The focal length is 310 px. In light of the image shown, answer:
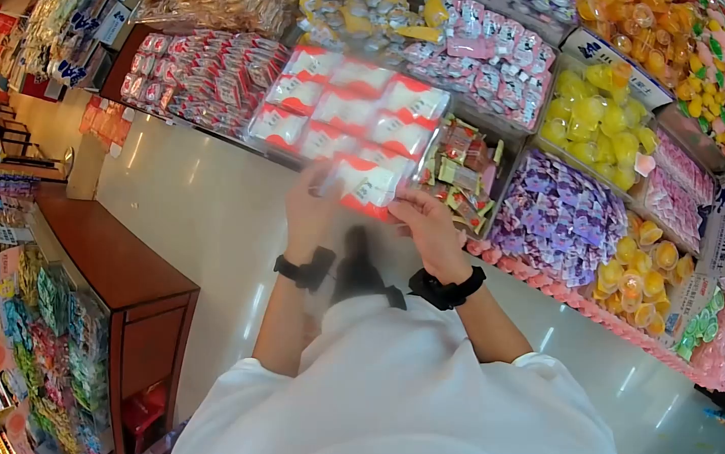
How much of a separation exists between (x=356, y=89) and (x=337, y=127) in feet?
0.282

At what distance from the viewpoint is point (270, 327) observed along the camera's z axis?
16.52 inches

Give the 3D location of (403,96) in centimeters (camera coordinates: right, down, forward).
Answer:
(7.6, -24.3, 54.0)

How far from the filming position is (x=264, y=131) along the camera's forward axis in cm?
60.5

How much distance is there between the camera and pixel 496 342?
1.258 ft

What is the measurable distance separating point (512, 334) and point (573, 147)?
457 millimetres

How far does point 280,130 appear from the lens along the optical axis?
1.963ft

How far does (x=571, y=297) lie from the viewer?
1.844ft

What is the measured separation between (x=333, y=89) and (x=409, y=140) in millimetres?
185

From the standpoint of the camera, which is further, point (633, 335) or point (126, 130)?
point (126, 130)

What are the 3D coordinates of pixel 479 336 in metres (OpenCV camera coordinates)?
(0.164, 0.151, 0.392)

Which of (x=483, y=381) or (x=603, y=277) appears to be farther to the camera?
(x=603, y=277)

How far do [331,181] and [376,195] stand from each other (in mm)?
72

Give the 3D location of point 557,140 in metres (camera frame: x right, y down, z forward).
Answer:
(0.403, -0.185, 0.537)

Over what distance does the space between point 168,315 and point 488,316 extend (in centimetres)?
175.3

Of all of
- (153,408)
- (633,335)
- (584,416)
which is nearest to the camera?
(584,416)

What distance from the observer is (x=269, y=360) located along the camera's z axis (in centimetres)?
39.4

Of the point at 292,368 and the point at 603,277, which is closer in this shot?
the point at 292,368

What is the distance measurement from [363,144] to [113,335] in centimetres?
142.6

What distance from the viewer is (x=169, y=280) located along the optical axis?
1433 millimetres

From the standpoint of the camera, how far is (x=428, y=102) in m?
0.535

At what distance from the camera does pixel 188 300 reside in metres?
1.584

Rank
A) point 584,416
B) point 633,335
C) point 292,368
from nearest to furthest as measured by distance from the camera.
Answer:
point 584,416
point 292,368
point 633,335
